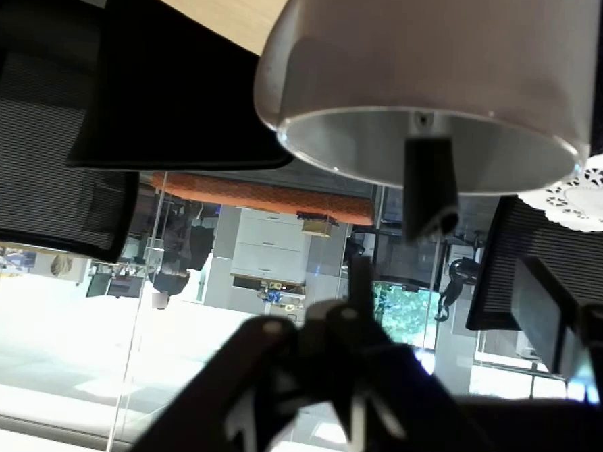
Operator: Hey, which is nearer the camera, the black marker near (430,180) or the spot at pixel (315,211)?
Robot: The black marker near (430,180)
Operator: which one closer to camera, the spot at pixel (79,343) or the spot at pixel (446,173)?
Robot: The spot at pixel (446,173)
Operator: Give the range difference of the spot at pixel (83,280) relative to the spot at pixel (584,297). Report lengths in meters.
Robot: 3.94 metres
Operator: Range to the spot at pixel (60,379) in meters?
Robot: 4.85 metres
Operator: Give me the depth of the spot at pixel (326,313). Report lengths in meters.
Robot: 0.13 metres
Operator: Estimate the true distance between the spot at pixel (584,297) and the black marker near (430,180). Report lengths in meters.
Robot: 1.03 metres
